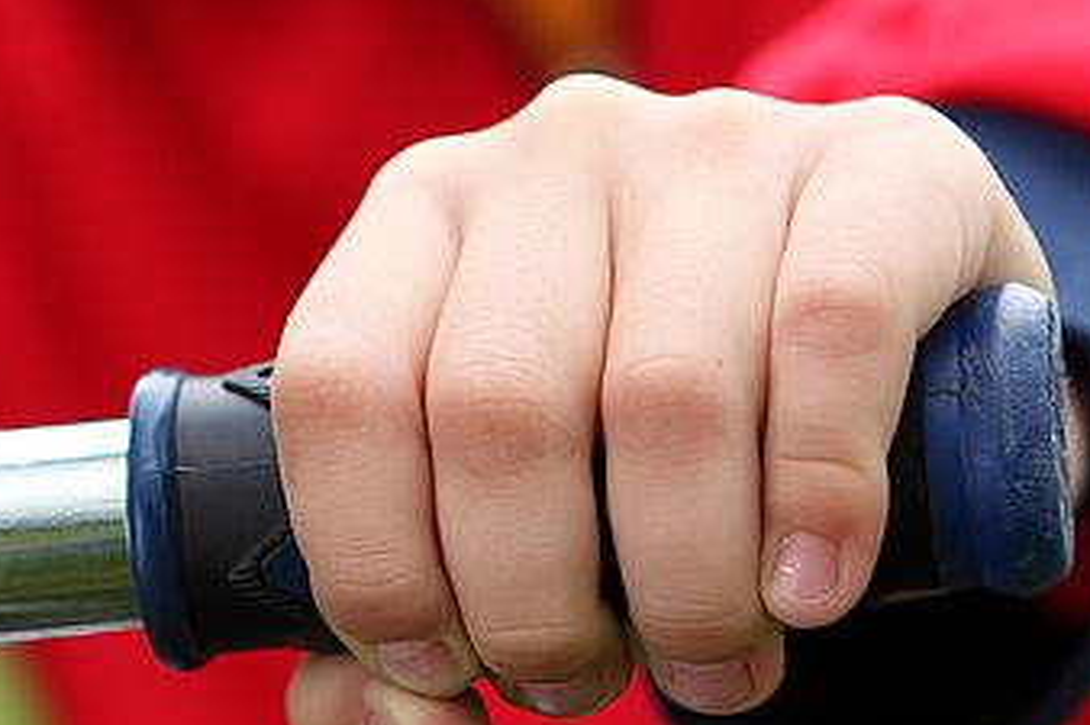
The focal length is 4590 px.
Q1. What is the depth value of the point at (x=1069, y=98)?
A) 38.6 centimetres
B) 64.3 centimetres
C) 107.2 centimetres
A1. B

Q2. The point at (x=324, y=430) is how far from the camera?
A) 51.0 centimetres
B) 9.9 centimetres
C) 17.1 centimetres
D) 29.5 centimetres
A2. A

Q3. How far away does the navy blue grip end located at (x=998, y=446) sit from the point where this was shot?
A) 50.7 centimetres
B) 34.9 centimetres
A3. A

